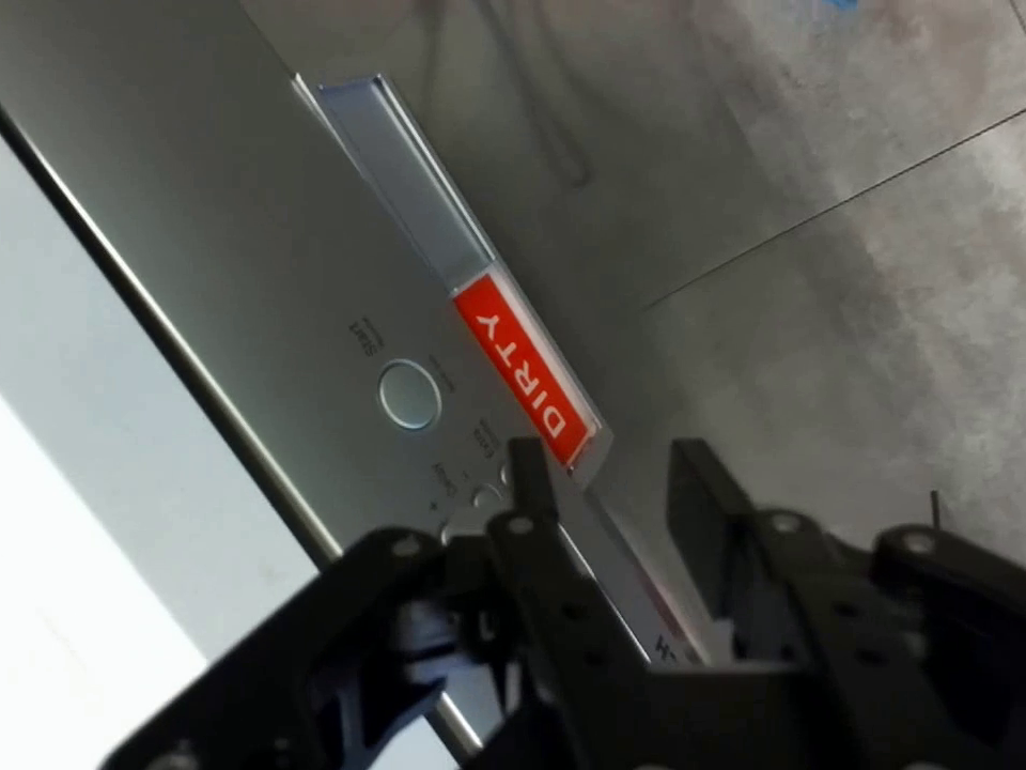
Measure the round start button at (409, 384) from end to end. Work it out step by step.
Physical span ≈ 2.2 cm
Opposite edges: (409, 360), (409, 430)
Span in the image = 430 - 360 = 70 px
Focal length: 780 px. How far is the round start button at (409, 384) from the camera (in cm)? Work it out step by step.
Depth = focal length × physical span / span in the image = 780 × 2.2 / 70 = 24.5 cm
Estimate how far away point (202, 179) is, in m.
0.214
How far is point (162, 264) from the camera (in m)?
0.198
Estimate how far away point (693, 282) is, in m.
0.923
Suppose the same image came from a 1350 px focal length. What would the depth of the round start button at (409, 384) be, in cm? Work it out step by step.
Depth = focal length × physical span / span in the image = 1350 × 2.2 / 70 = 42.4 cm
